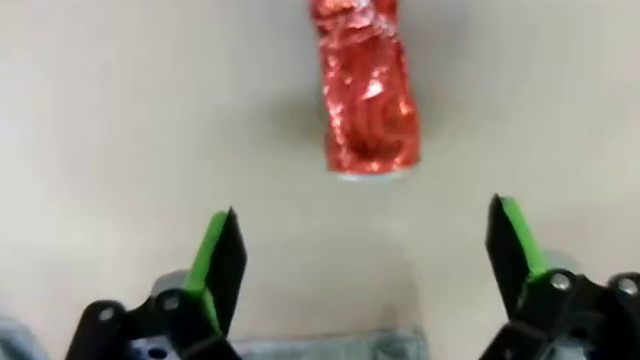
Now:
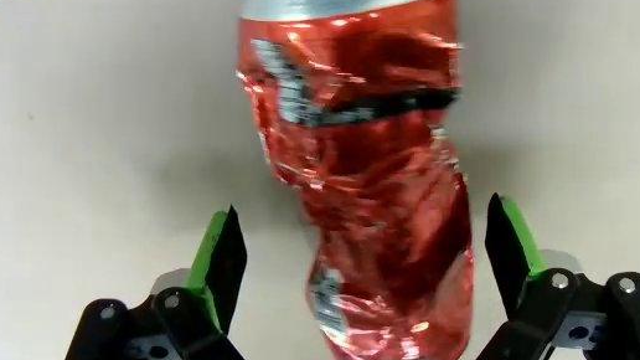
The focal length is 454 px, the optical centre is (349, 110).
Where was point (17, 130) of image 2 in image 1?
out of view
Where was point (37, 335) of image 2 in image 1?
[84, 182]
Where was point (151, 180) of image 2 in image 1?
[231, 30]
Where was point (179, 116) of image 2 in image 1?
out of view
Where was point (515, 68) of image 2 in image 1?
out of view
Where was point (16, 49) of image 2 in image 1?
out of view
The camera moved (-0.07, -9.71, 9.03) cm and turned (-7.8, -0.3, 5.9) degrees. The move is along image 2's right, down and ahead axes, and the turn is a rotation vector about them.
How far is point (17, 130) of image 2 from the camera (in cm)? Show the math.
In image 1: out of view, so can't triangulate
Depth by eye ~ 14.4 cm
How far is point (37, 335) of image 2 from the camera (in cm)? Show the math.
In image 1: (84, 182)
Lens distortion: too large to triangulate
Depth by eye ~ 19.0 cm
